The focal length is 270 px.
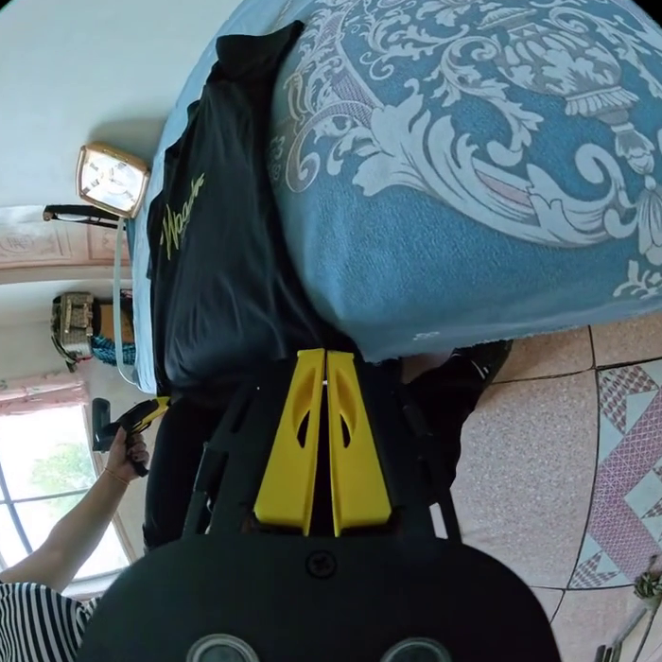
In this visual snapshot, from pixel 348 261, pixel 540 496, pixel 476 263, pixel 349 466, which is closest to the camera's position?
pixel 349 466

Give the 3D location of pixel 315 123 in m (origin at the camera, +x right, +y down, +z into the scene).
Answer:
(-0.010, -0.151, 0.161)

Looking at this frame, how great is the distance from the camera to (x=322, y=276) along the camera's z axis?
0.158m

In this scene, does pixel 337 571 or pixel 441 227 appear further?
pixel 441 227

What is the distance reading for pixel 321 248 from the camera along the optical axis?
157 mm

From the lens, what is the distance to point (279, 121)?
0.196 meters

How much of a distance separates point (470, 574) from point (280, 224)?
0.207 m

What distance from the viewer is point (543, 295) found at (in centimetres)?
10.1

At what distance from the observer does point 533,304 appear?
0.109m

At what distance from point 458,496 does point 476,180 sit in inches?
27.35

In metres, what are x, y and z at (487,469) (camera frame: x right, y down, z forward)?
(0.359, 0.302, 0.486)

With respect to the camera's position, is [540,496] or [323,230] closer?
[323,230]

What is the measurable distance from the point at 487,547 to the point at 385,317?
0.718 metres

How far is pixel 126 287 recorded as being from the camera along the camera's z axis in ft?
6.096

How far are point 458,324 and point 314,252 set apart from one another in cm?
9.5

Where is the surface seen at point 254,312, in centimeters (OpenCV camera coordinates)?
(-5.9, -1.5, 20.1)

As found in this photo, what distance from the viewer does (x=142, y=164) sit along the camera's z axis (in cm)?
74.7

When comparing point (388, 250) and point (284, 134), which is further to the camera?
point (284, 134)

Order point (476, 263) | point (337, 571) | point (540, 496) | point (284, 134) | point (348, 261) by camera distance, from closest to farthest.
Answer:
point (337, 571)
point (476, 263)
point (348, 261)
point (284, 134)
point (540, 496)

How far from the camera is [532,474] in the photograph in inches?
16.26

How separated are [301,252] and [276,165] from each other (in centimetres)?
9.2

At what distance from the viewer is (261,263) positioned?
193 mm

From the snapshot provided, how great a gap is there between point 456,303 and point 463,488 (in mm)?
611
